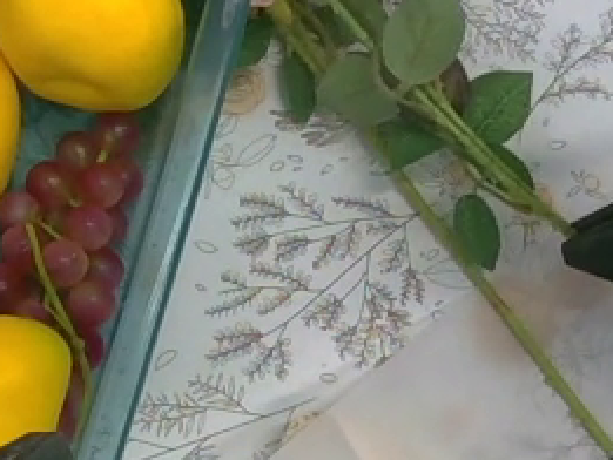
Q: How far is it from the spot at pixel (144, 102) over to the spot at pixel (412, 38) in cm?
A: ~11 centimeters.
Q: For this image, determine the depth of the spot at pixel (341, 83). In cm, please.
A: ~41 centimeters.
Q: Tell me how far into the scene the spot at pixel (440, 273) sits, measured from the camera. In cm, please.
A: ~41 centimeters.
